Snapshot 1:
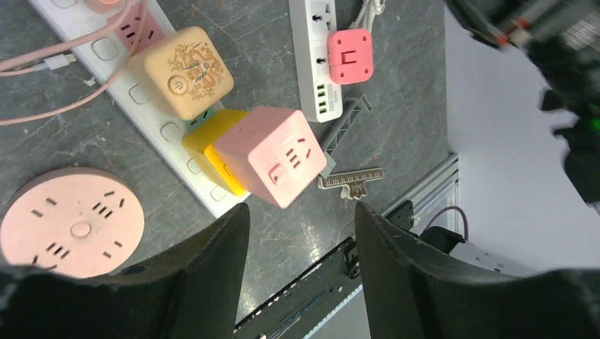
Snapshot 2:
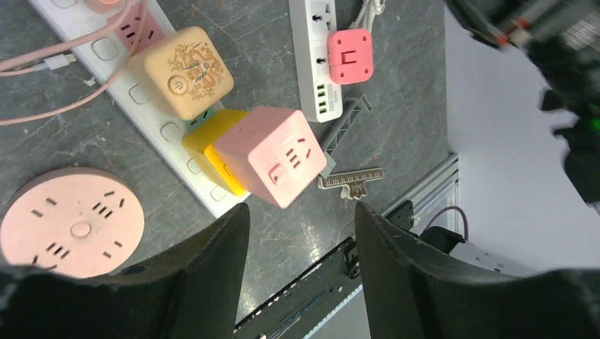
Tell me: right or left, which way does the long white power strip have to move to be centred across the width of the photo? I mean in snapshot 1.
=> Right
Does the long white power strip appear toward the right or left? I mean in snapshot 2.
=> Left
